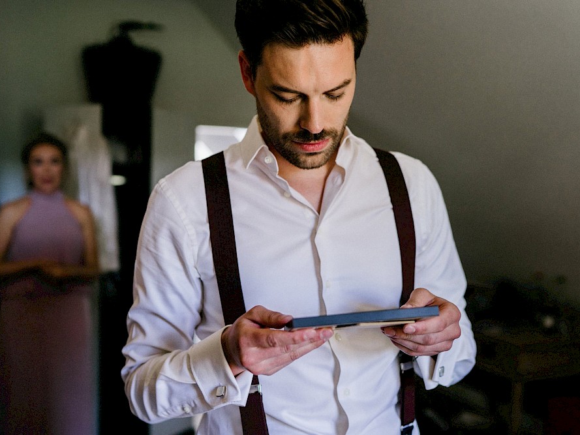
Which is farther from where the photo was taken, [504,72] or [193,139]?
[193,139]

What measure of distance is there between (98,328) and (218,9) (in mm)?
1157

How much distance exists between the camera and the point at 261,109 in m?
1.24

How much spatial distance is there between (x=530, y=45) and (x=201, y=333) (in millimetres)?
1074

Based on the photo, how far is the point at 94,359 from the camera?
1972 mm

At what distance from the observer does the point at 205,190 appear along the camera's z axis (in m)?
1.26

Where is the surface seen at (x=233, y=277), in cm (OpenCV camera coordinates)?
(-12, 13, 121)

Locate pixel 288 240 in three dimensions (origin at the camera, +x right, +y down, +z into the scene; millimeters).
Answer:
(-4, 51, 1272)

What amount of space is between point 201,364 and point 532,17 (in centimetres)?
114

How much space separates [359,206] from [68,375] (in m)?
1.23

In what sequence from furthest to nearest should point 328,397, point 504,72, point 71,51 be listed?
point 71,51
point 504,72
point 328,397

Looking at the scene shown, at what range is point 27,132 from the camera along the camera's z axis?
6.11 feet

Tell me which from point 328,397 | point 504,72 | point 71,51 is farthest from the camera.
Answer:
point 71,51

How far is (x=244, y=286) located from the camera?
1255mm

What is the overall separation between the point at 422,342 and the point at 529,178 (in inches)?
27.4

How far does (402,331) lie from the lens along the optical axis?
3.48 feet

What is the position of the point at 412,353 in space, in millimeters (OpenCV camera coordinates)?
(245, 271, 1138)

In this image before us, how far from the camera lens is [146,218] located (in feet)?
4.18

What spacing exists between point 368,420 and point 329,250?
15.1 inches

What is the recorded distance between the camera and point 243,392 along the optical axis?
1.10m

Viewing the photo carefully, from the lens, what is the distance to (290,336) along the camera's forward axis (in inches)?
36.8

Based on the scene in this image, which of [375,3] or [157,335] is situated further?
[375,3]

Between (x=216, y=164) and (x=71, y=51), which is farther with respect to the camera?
(x=71, y=51)
